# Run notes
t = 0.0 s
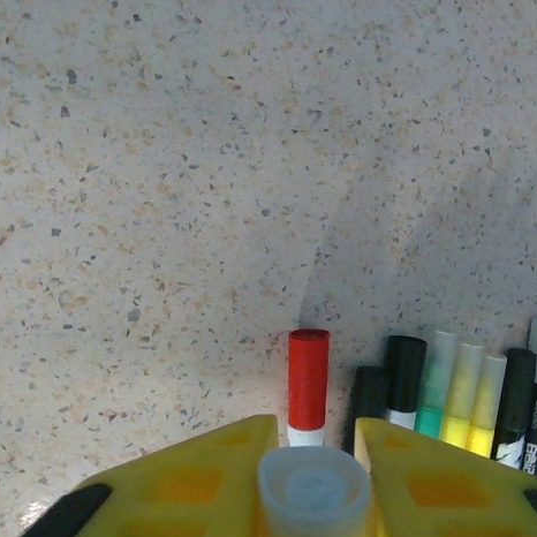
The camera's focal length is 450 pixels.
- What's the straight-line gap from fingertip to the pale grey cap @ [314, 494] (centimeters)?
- 2.9 centimeters
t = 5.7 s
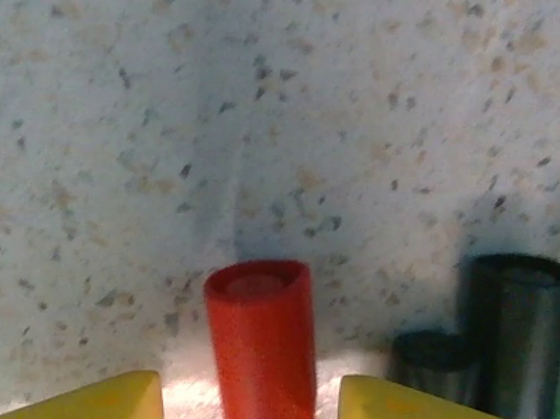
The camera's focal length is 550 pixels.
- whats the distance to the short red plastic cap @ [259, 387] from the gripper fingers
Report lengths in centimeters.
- 0.9 centimeters
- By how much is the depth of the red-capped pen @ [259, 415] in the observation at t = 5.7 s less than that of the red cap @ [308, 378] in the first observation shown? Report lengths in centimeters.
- 9.0 centimeters
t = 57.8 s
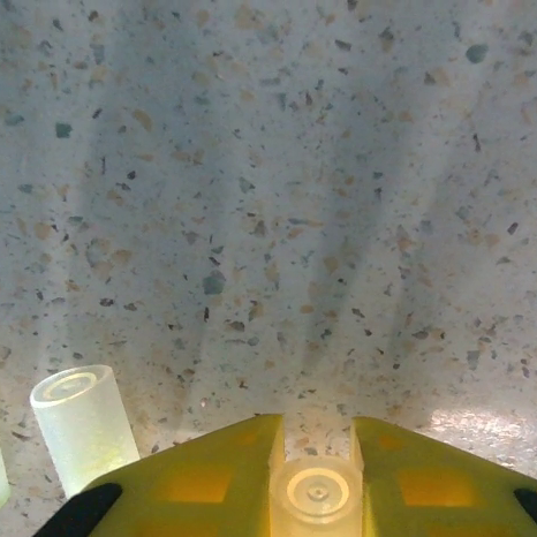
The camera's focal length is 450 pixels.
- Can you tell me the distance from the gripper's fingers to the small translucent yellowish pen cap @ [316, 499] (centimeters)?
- 1.1 centimeters
